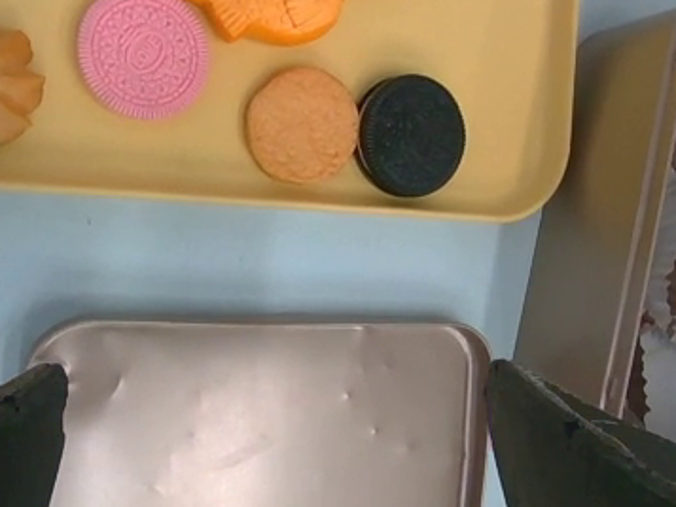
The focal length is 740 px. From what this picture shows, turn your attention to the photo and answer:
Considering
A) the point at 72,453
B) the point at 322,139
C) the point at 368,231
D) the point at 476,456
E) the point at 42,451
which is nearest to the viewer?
the point at 42,451

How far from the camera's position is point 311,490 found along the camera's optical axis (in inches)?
11.16

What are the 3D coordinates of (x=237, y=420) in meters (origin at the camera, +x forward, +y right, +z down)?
(0.269, -0.037, 0.062)

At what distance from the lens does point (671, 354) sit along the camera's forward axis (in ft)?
1.132

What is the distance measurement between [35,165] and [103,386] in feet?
0.253

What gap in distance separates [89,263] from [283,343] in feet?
0.251

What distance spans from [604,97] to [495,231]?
0.070m

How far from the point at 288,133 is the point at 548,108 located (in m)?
0.121

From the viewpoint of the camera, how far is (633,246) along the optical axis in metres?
0.287

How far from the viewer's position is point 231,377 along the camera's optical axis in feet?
0.876

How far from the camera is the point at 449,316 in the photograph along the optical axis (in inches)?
12.31

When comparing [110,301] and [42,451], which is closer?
[42,451]

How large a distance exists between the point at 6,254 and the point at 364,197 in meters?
0.131

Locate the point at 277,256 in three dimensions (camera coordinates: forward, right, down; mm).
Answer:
(277, -23, 1)

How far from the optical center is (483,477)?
1.030 ft

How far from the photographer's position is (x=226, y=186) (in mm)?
263

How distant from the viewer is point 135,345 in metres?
0.251

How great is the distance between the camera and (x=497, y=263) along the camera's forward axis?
32.2cm

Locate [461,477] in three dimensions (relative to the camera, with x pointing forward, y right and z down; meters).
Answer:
(0.315, 0.052, 0.096)

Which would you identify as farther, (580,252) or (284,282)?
(580,252)

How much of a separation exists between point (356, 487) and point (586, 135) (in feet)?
0.573

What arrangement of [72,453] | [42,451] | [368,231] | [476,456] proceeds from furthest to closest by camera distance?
[476,456]
[368,231]
[72,453]
[42,451]

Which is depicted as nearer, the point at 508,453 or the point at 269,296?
the point at 508,453
